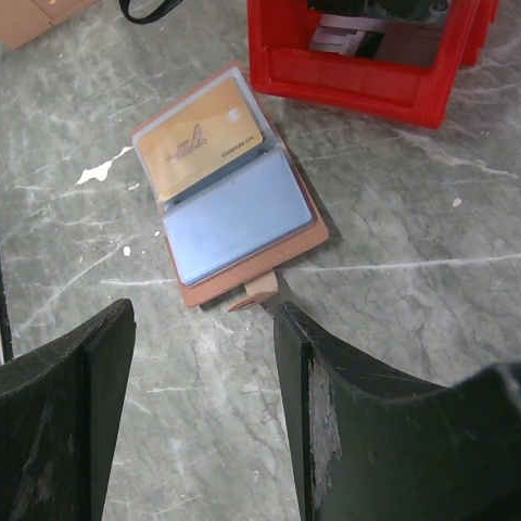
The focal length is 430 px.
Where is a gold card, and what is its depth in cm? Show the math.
Position in the image: (215, 129)
Edge pixels: (149, 169), (248, 108)
Size in pixels = sqrt((248 - 149)^2 + (169 - 108)^2) = 116 px
Real size: about 8.3 cm
Depth = focal length * real size / size in pixels = 430 * 8.3 / 116 = 30.8 cm
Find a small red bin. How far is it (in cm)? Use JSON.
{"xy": [403, 92], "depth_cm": 23.0}
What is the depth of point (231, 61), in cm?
32.8
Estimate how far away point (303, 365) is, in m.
0.099
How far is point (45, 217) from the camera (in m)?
0.380
